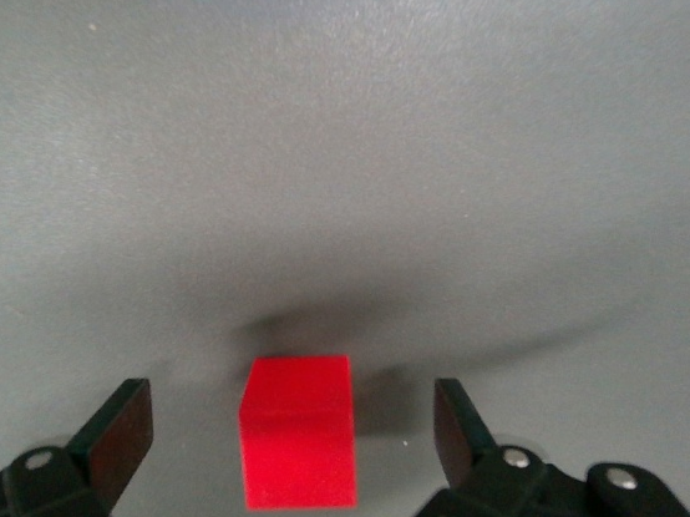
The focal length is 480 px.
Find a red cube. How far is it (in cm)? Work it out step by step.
Position in the image: (295, 410)
Endpoints: (241, 434), (353, 430)
Size in pixels = √((353 - 241)² + (434 - 430)²) = 112 px
Physical size ≈ 3.4 cm
Distance from the camera = focal length × physical size / size in pixels = 480 × 3.4 / 112 = 14.6 cm
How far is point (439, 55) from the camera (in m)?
0.16
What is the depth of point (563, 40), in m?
0.15
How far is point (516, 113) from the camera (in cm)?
16.0
